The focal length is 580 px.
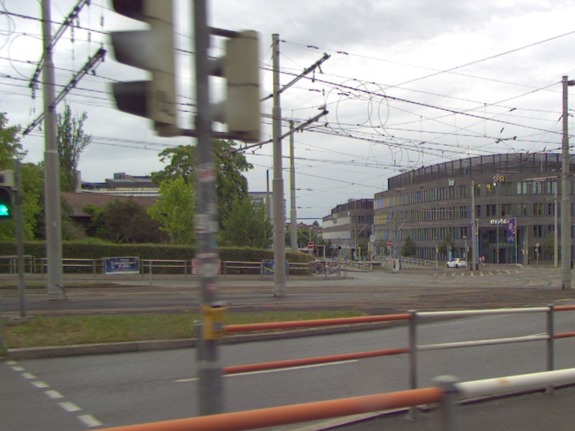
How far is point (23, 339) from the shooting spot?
10.1m

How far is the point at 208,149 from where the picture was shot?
11.1 ft

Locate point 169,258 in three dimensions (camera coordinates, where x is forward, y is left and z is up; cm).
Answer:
(3761, 748, -269)

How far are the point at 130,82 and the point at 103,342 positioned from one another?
8.09 meters

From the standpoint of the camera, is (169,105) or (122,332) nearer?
(169,105)

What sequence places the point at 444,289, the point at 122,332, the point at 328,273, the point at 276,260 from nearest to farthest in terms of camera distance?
the point at 122,332 → the point at 276,260 → the point at 444,289 → the point at 328,273

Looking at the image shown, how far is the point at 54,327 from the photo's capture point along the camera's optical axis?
436 inches

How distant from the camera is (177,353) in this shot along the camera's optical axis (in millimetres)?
9743

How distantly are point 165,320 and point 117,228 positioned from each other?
152 feet

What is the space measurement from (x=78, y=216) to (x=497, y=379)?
57852 millimetres

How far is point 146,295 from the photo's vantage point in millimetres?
18425

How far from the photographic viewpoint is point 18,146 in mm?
37308

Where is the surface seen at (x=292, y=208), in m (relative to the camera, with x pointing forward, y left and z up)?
(49.17, -0.42, 0.55)

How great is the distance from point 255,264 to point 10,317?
97.5 feet

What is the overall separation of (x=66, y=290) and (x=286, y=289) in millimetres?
7904

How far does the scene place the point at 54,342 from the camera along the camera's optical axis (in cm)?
1004

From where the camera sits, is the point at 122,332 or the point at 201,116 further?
the point at 122,332

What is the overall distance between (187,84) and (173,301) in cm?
1394

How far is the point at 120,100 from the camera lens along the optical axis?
10.4ft

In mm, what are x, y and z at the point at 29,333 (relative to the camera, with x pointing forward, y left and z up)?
(10531, 4579, -2029)

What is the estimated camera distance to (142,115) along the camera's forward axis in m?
3.37

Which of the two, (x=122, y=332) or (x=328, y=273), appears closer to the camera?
(x=122, y=332)

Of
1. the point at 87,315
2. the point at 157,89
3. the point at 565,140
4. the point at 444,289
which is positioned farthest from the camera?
the point at 565,140
